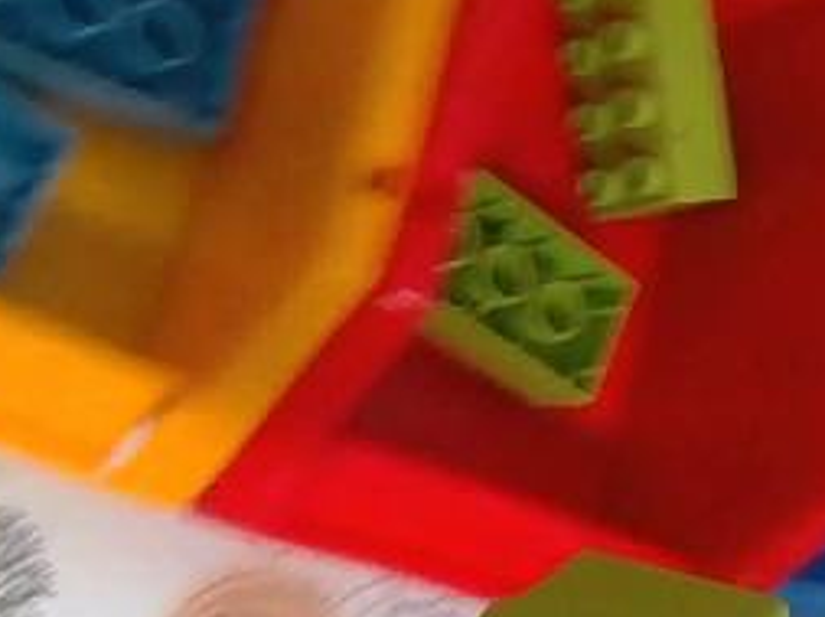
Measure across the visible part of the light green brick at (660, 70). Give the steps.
Real size ≈ 3.5 cm
Edges: (573, 82), (719, 63)
Apparent size = √((719 - 573)² + (82 - 63)²) = 147 px
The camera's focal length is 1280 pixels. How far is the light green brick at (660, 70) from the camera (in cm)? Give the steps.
Depth = focal length × real size / apparent size = 1280 × 3.5 / 147 = 30.5 cm
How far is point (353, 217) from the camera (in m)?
0.197
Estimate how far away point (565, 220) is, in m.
0.312
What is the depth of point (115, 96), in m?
0.232
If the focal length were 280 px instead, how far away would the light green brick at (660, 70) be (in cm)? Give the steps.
Depth = focal length × real size / apparent size = 280 × 3.5 / 147 = 6.7 cm
